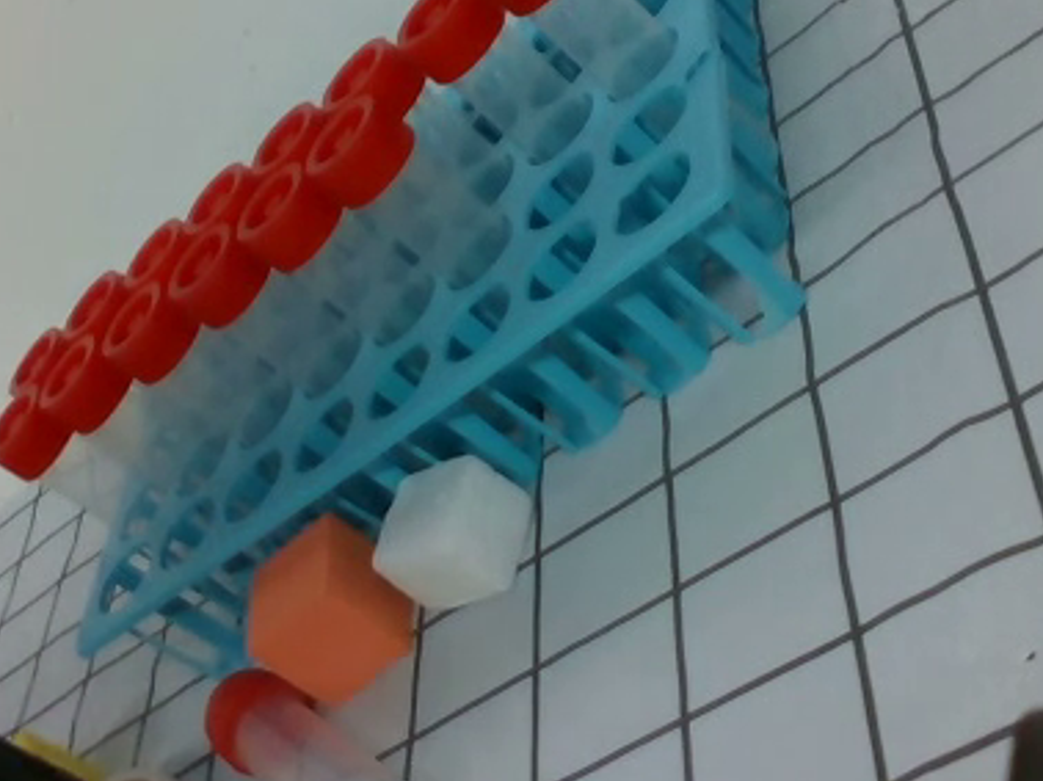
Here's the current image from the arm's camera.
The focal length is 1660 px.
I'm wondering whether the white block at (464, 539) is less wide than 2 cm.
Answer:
nope
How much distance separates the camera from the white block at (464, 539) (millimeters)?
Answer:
428 mm
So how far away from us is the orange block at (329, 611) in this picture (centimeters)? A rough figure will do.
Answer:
44 cm
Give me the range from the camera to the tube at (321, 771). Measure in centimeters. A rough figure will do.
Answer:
42 cm
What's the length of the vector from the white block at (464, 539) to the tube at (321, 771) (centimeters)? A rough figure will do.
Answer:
7 cm
